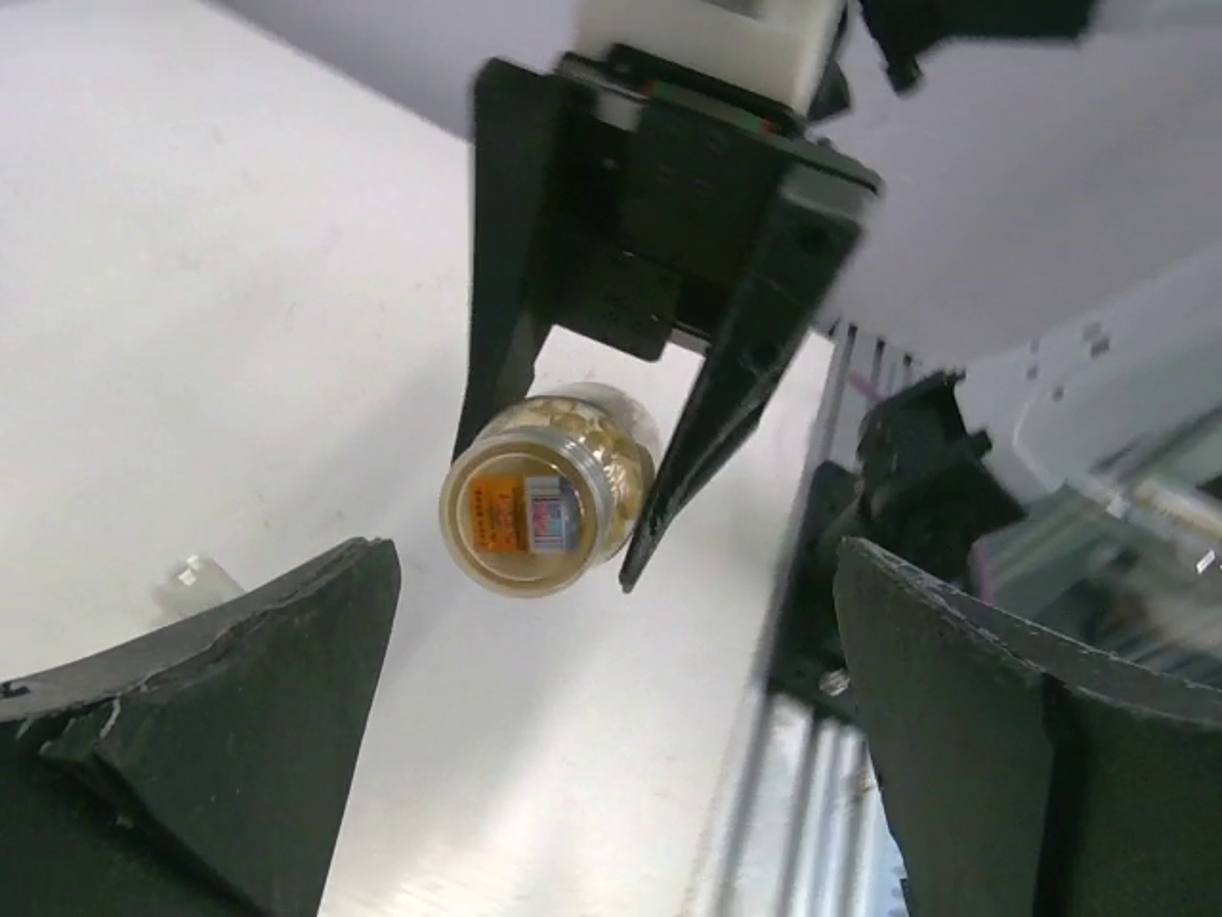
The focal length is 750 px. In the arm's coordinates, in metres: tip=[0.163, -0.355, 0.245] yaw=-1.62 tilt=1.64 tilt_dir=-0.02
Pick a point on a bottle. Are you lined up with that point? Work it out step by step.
Bottle: pixel (545, 495)
Going straight down, the gripper lands at: (440, 873)
Error right in the picture ≈ -0.012 m (as if seen from straight overhead; perspective puts the point's pixel right of the landing spot)
Error up in the picture ≈ 0.022 m
Picture right, in the arm's axes = (cos(yaw), sin(yaw)) = (cos(-1.62), sin(-1.62)) = (-0.049, -0.999)
Picture up, in the arm's axes = (-sin(yaw), cos(yaw)) = (0.999, -0.049)
Move = error right × picture right + error up × picture up = -0.012 × (-0.049, -0.999) + 0.022 × (0.999, -0.049) = (0.023, 0.011) m
New position = tip + move = (0.163, -0.355) + (0.023, 0.011) = (0.186, -0.344) m
Distance to move = √(0.023² + 0.011²) = 0.025 m
Lined up (within 0.02 m)? 0.025 ≥ 0.02, so no
